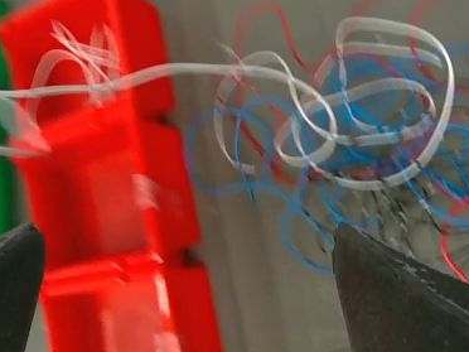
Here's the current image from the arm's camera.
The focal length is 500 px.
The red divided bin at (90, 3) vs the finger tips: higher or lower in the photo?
higher
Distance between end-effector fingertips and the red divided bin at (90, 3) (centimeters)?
roughly 34.2 cm
